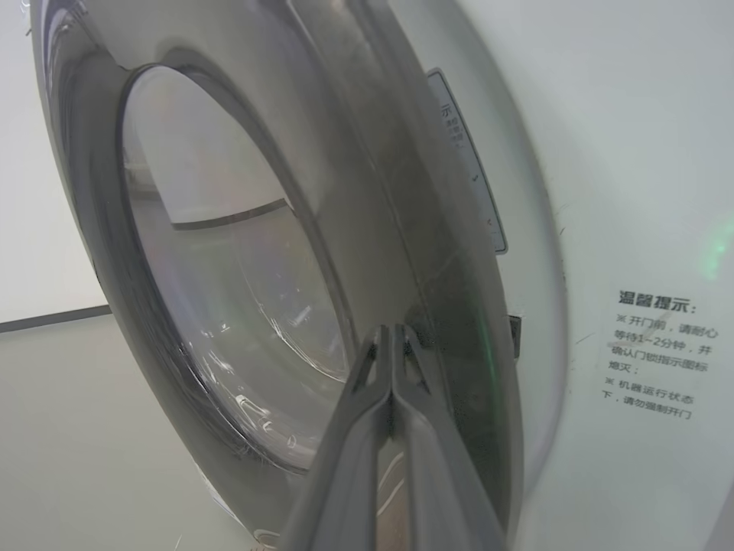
Report the depth value at point (118, 504).
0.711 m
quick check: point (162, 508) or point (170, 454) closer to cam?
point (162, 508)
Can you measure point (160, 499) to point (162, 508)?
0.026 m
Is point (108, 488) more distant from the camera than 0.3 m? True or false?
true
